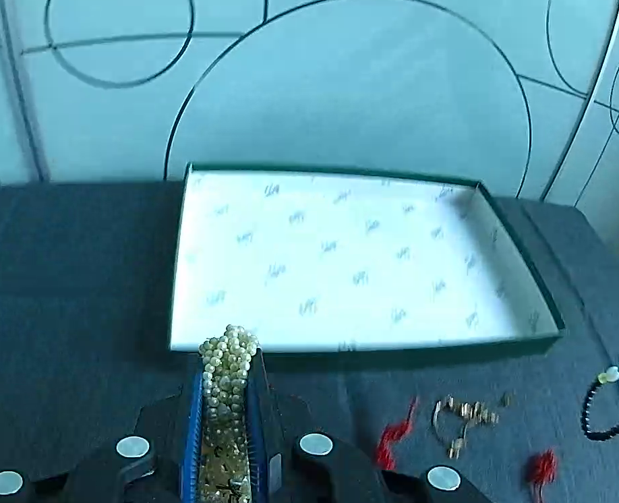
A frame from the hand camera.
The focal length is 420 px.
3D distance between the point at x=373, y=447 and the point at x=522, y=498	5.2 inches.
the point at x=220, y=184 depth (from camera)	15.8 inches.
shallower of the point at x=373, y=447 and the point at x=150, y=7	The point at x=373, y=447.
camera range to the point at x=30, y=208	14.0 inches.
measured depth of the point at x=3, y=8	10.5 inches.
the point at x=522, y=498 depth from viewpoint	9.3 inches.
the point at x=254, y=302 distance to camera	12.7 inches.
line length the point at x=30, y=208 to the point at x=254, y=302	10.2 inches.
